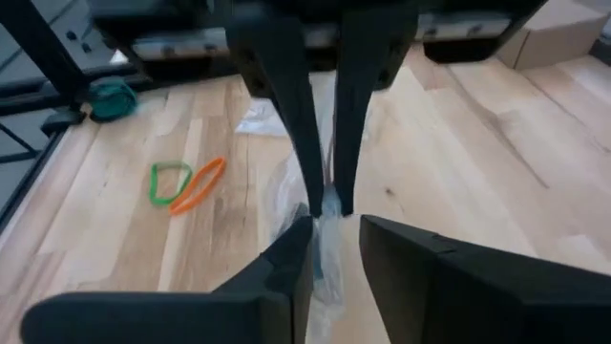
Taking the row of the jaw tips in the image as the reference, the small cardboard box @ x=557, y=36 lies above it.
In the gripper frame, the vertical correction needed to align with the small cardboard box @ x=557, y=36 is 8.0 centimeters up.
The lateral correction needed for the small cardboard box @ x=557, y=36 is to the right.
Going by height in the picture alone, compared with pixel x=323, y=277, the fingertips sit higher.
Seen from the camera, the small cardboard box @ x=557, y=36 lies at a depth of 37.6 centimeters.
